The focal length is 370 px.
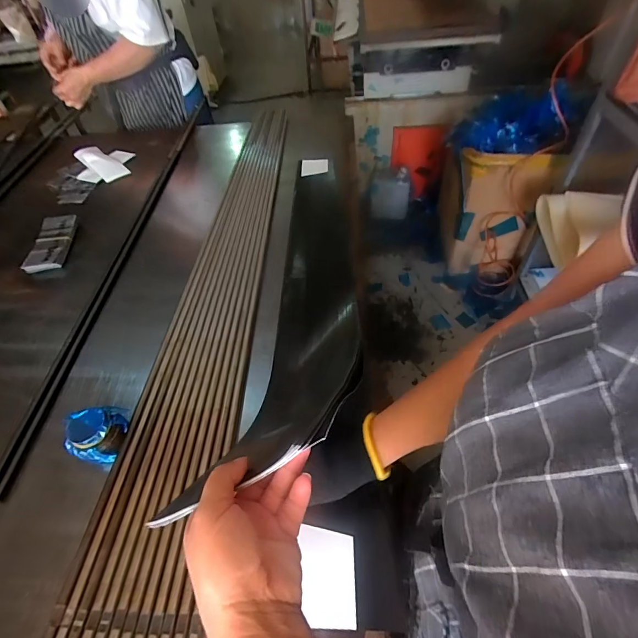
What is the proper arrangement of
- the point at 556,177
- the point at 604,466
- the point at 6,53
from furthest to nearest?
the point at 6,53, the point at 556,177, the point at 604,466

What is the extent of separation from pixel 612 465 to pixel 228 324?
528 mm

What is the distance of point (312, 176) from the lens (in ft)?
2.862

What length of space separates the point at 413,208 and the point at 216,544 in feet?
6.187

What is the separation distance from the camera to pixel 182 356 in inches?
22.71

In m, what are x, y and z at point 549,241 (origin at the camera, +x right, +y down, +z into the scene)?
(0.671, -0.226, 1.063)

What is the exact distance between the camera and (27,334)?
639 mm

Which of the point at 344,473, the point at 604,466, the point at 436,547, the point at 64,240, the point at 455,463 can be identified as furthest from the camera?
the point at 64,240

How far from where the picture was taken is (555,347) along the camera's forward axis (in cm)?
20.3

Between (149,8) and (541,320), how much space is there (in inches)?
47.09

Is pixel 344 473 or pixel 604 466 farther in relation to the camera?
pixel 344 473

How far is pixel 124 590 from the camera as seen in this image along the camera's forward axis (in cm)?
39.3

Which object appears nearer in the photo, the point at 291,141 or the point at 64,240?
the point at 64,240

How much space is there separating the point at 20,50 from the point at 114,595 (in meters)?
2.305

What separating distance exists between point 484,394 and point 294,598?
0.556ft

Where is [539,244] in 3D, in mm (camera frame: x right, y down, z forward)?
(802, -271, 1331)

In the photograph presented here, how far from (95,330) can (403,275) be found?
136.0 centimetres

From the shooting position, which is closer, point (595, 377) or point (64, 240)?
point (595, 377)

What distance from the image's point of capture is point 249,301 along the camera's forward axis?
64.8 cm

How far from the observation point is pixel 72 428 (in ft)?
1.540

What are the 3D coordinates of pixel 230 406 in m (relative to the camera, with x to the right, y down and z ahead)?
(-0.127, 0.125, 0.521)

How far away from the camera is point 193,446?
486 millimetres

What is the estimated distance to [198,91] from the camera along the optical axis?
114.6 centimetres
